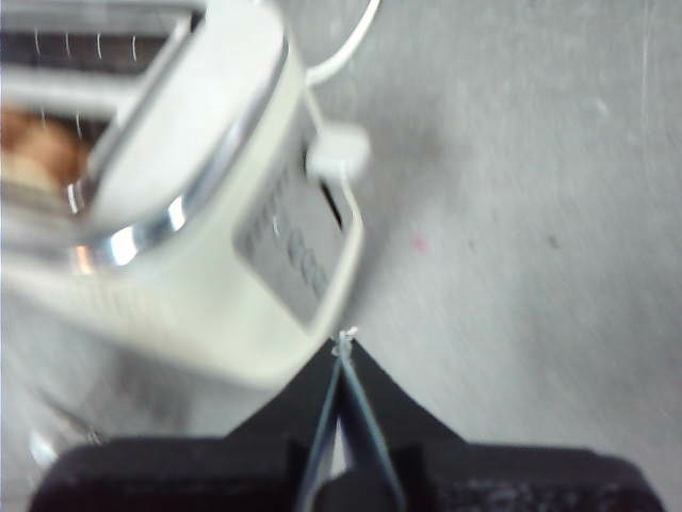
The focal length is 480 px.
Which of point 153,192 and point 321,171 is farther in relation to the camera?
point 321,171

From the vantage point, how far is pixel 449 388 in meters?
0.301

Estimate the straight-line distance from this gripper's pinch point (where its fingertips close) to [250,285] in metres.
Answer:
0.104

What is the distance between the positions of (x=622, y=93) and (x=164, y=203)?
35.2 centimetres

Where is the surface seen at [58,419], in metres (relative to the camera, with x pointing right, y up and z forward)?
(-0.218, -0.124, 0.360)

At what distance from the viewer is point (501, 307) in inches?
12.46

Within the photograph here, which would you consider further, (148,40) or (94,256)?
(148,40)

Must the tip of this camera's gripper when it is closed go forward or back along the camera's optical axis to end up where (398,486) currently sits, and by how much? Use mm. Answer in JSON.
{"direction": "back", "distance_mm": 64}

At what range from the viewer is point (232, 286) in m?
0.218

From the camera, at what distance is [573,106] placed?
0.375 metres

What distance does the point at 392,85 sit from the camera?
43.4 cm

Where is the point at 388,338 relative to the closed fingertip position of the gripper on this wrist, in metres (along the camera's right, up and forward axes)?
(0.027, -0.031, 0.192)

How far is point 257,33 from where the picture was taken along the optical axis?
21.1cm

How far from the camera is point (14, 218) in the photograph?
0.196 m

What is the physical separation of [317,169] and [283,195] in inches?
1.00

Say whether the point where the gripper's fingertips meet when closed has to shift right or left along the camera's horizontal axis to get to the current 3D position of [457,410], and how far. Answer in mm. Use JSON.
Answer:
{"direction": "right", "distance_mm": 66}

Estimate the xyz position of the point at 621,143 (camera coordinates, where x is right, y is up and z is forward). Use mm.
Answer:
(197, 80, 349)

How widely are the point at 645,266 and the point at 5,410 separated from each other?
1.552 feet

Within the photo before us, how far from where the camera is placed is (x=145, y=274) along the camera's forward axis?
189 mm

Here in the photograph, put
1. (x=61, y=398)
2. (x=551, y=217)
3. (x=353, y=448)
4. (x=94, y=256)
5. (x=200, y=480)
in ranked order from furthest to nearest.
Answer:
(x=61, y=398)
(x=551, y=217)
(x=94, y=256)
(x=353, y=448)
(x=200, y=480)

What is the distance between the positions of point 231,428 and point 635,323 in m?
0.265

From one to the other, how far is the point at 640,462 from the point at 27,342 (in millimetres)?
448

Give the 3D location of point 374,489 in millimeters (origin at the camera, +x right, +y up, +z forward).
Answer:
(4, -37, 76)

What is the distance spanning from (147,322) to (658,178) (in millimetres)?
334

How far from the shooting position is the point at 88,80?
22.4cm

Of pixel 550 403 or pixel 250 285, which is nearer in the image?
pixel 250 285

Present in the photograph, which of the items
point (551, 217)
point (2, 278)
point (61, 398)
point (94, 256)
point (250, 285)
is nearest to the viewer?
point (94, 256)
